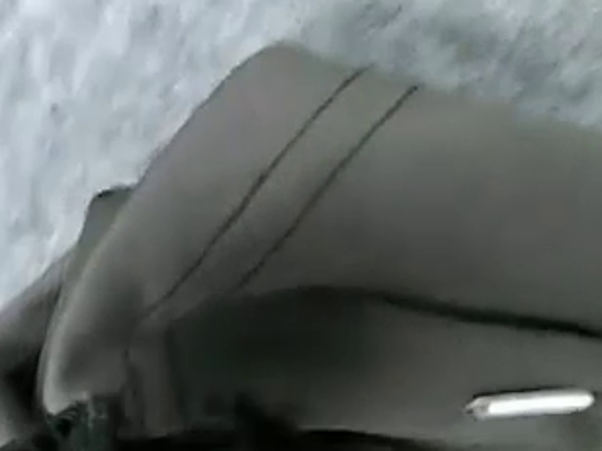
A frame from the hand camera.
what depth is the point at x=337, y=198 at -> 14.1 centimeters
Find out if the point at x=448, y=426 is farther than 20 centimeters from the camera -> No
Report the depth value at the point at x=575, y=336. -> 16.2 centimeters
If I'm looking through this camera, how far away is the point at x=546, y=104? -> 15.2 centimeters
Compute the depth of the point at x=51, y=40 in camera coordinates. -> 13.9 centimeters
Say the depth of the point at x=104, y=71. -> 14.3 centimeters
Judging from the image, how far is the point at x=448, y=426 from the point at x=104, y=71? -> 8.6 centimeters
